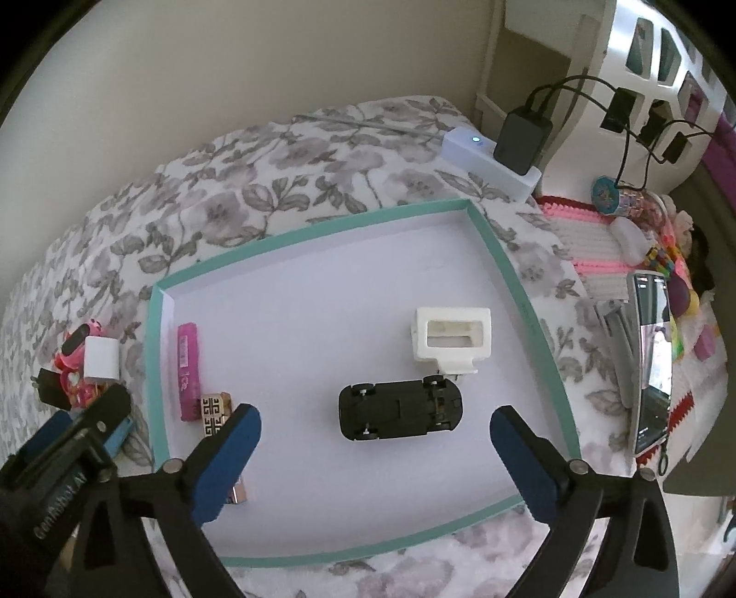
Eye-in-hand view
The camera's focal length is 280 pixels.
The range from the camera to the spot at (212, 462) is 6.7 cm.
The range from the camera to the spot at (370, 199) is 26.3 cm.
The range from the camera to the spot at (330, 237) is 22.8 cm.
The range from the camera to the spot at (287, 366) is 20.1 cm.
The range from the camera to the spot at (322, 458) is 17.8 cm.
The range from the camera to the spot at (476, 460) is 17.4 cm.
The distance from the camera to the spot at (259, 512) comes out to 16.1 cm.
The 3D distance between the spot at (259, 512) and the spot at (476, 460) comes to 16.1 cm.
